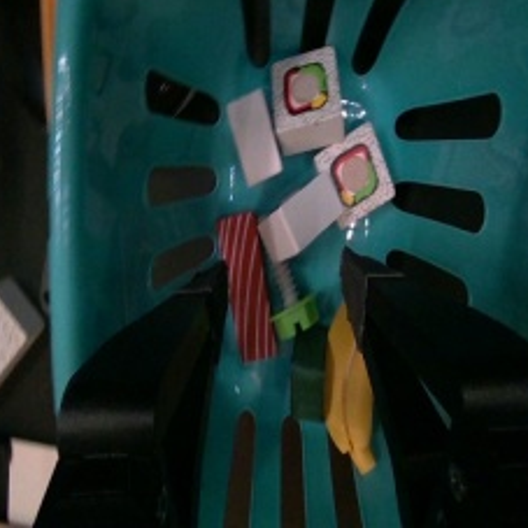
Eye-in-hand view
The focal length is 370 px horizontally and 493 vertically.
(1) Grasp planning: width of the white block at pixel 250,119 in mm? A rough figure will do.
Solution: 23 mm.
(2) Tell me the distance from the camera to the white block at pixel 250,119. (Unit: mm) A rough figure will do.
Solution: 218 mm.
